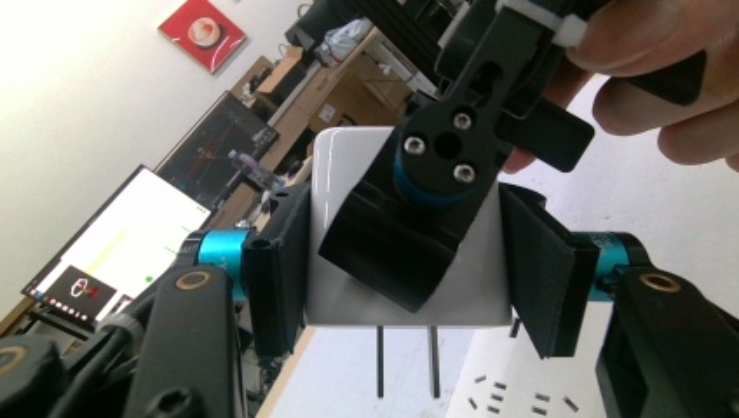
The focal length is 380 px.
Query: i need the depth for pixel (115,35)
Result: Estimated at 2.61m.
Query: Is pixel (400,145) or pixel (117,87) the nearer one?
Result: Pixel (400,145) sits closer.
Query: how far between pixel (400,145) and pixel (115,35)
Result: Around 3.33m, point to point.
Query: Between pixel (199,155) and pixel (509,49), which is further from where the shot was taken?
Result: Pixel (199,155) is further.
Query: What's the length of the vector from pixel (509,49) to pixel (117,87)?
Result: Somewhere around 3.18m.
